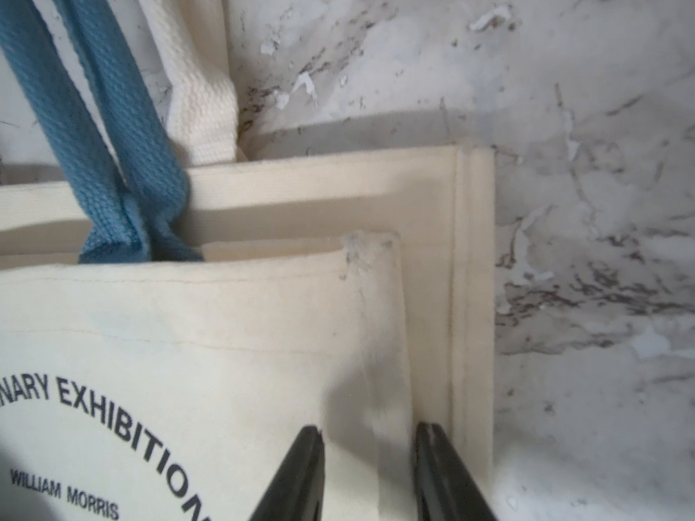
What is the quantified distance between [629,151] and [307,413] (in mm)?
109

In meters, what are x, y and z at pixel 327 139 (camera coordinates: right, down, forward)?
(-0.006, -0.038, 0.113)

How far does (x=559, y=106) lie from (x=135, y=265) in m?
0.127

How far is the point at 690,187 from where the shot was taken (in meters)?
0.081

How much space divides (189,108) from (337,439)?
10.1cm

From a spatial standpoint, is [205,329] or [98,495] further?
[98,495]

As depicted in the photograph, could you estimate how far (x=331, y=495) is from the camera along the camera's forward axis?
9.9cm

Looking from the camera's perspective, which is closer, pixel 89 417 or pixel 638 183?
pixel 638 183

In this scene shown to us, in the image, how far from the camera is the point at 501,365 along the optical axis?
10.0 cm

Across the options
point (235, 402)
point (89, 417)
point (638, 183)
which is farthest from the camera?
point (89, 417)

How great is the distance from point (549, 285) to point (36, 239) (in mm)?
189

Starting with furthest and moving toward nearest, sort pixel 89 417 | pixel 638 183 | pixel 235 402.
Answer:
pixel 89 417
pixel 235 402
pixel 638 183

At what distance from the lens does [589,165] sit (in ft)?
0.289

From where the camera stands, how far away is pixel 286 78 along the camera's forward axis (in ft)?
0.382

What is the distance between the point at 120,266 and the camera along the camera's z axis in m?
0.103

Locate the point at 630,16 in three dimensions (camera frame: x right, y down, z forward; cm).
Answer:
(7.3, -5.8, 8.2)

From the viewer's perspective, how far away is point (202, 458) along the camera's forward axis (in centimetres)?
11.5

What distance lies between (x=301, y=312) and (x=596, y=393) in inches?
3.33

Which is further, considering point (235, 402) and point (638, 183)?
point (235, 402)

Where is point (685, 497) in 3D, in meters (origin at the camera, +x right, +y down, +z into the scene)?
(0.090, 0.059, 0.086)

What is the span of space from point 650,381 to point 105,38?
0.600 ft

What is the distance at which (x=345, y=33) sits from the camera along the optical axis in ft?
0.355

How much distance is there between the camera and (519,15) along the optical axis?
9.1 cm
